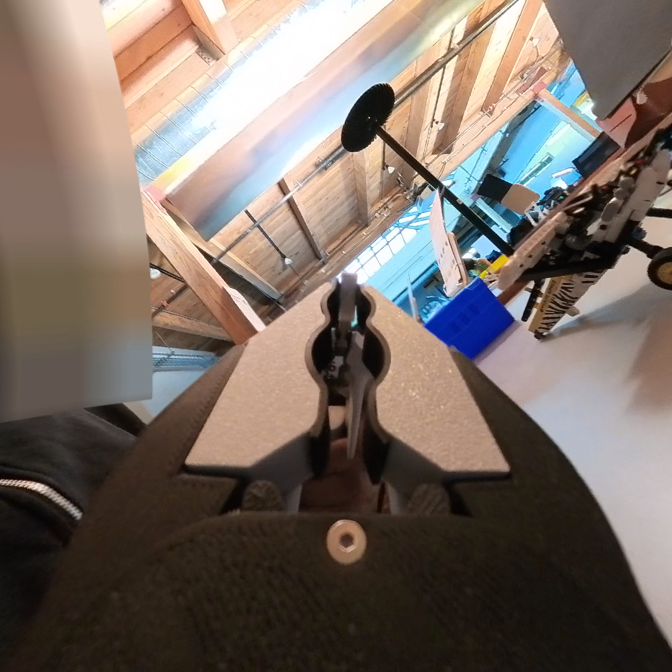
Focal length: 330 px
Tell me the distance from the camera to point (657, 9). 0.317 metres
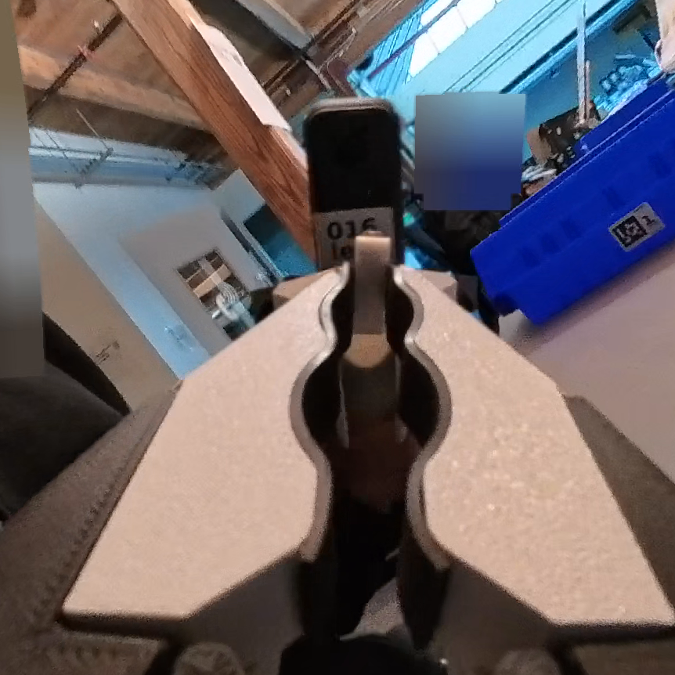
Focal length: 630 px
Tell me the distance from the camera to point (644, 421). 0.300 metres
